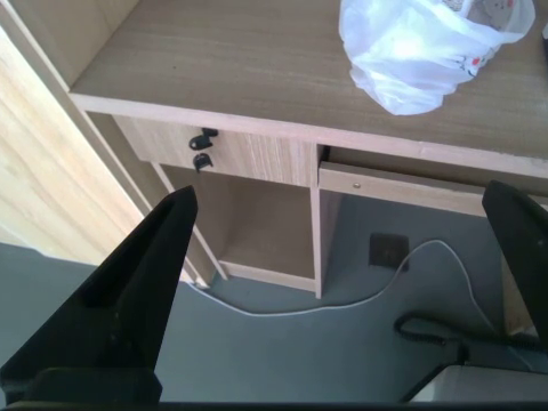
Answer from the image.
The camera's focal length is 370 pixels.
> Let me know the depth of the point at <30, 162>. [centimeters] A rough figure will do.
67 centimeters
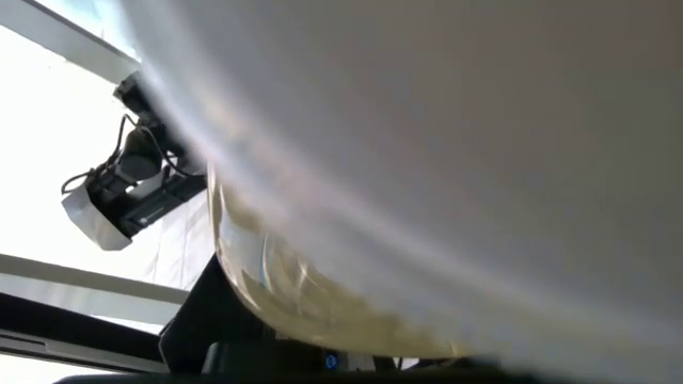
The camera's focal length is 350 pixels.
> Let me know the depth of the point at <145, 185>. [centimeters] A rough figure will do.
54 centimeters
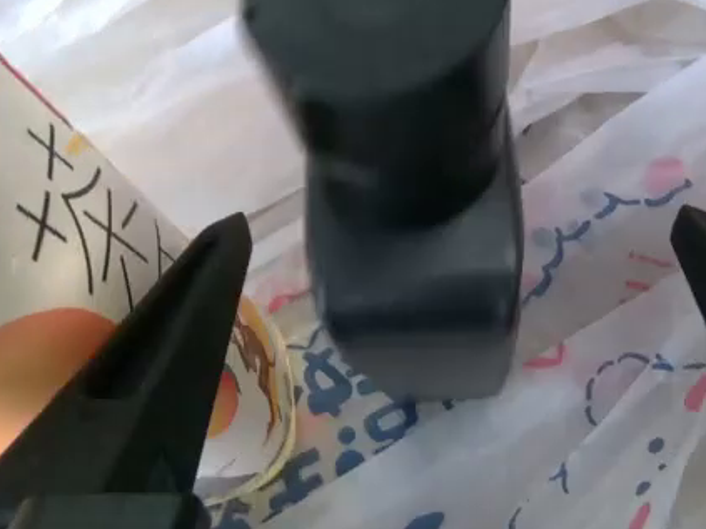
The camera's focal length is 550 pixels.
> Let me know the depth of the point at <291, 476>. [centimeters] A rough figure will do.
17 centimeters
